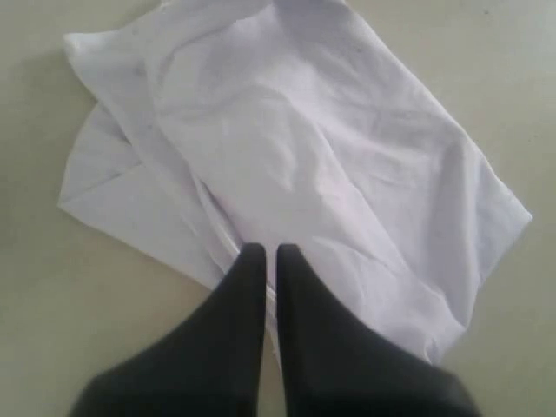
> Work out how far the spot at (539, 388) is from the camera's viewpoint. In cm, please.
30.8 centimetres
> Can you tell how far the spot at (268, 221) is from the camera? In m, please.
0.308 metres
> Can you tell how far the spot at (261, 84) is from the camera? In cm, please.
34.0 centimetres
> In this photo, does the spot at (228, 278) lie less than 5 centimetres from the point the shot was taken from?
no
